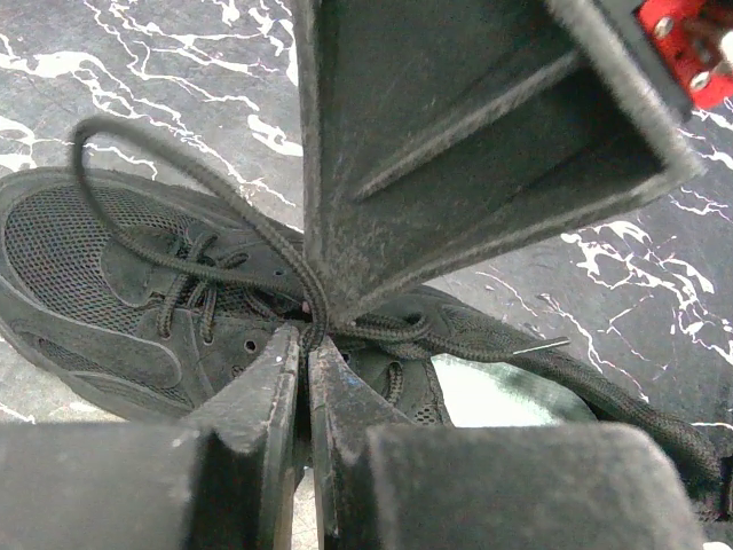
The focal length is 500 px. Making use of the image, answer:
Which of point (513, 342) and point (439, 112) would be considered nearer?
point (439, 112)

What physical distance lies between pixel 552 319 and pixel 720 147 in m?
0.210

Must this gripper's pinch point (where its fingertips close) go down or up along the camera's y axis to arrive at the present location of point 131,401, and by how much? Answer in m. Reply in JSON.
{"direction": "down", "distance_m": 0.028}

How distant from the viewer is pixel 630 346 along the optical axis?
0.303 metres

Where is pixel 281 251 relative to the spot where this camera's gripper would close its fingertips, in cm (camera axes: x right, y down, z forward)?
(-0.8, -2.7, 0.7)

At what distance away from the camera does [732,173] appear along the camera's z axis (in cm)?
37.8

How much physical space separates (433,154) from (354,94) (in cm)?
1.8

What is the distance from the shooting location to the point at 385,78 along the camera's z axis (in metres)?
0.087

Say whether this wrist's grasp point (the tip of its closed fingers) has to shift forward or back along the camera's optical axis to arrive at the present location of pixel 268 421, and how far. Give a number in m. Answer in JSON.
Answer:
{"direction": "back", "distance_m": 0.069}

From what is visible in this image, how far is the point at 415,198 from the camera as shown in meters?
0.100

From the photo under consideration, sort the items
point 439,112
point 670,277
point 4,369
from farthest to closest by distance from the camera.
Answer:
point 670,277, point 4,369, point 439,112

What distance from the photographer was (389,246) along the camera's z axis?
107mm

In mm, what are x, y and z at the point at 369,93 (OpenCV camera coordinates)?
(0, -32, 89)

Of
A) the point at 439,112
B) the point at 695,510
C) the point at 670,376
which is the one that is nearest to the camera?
the point at 439,112

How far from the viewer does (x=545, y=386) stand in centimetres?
18.2

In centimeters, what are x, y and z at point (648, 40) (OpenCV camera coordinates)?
(4.1, -3.4, 7.7)

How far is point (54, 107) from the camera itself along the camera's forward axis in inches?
9.39

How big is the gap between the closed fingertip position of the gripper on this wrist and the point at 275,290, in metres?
0.021

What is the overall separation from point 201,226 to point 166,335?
0.136 ft

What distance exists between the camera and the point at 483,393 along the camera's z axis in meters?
0.173

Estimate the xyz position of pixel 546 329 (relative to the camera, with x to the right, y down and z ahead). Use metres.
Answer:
(0.100, 0.031, 0.289)

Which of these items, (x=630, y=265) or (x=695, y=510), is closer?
(x=695, y=510)

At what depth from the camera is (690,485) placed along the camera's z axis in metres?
0.158

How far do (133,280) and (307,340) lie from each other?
0.065 meters

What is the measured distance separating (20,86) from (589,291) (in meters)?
0.334

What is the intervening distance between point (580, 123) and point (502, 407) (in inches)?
4.50

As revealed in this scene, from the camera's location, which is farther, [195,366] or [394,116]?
[195,366]
